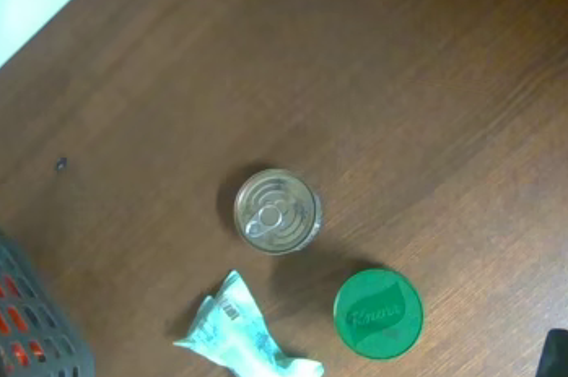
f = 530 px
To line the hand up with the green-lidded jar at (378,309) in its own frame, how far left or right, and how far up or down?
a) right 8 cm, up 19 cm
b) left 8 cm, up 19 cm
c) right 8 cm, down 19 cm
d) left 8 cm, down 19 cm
c
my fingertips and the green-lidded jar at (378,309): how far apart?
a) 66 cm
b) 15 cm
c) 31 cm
c
